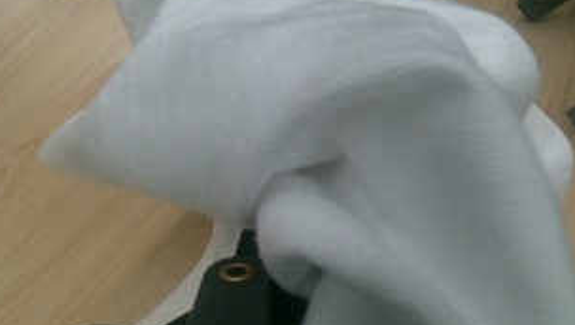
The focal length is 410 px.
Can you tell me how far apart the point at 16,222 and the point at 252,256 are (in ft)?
0.656

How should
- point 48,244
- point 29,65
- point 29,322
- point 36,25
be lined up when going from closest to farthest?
point 29,322 → point 48,244 → point 29,65 → point 36,25

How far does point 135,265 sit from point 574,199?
0.232m

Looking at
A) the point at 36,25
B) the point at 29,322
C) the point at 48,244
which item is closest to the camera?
the point at 29,322

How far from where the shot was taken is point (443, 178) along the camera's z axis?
0.066 meters

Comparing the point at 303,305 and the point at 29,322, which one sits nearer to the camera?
the point at 303,305

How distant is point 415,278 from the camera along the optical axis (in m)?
0.066

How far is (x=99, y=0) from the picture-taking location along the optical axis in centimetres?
32.6

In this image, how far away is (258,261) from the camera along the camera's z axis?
3.25 inches

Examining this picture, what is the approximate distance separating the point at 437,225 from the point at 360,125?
21 millimetres

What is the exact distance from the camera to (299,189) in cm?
7.9

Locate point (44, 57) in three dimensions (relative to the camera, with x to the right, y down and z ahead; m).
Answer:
(-0.172, -0.074, 0.296)

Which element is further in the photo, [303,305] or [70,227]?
[70,227]

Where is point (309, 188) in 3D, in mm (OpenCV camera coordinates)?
(4, 5, 79)

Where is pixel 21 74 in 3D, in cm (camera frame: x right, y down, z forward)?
(-18.3, -6.0, 28.9)

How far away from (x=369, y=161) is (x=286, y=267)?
25 millimetres

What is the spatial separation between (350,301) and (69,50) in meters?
0.301

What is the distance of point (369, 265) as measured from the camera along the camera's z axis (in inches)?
2.67

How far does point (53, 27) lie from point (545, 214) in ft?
1.143

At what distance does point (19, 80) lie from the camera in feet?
0.938

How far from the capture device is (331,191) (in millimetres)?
78

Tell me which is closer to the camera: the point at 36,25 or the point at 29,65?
the point at 29,65

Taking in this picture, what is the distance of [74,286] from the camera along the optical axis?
0.672 feet
